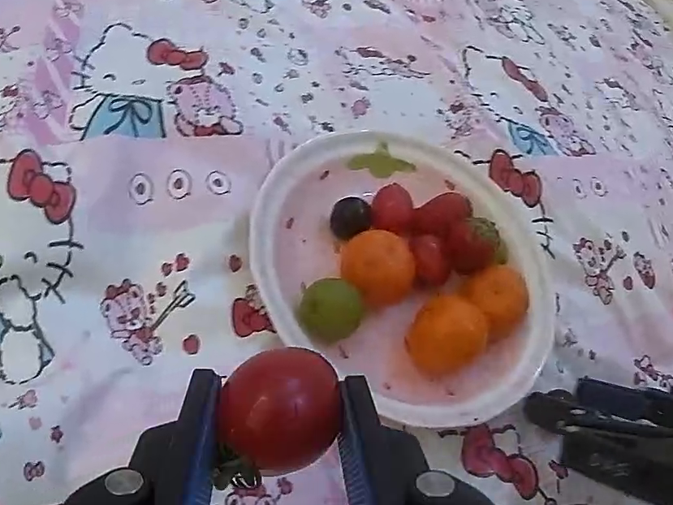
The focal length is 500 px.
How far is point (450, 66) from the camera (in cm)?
40.7
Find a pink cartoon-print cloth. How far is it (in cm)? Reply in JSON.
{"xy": [10, 270], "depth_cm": 22.8}
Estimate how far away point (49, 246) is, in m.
0.238
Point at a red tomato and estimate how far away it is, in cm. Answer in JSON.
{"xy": [280, 406], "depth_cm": 10.5}
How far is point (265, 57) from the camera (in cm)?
36.0
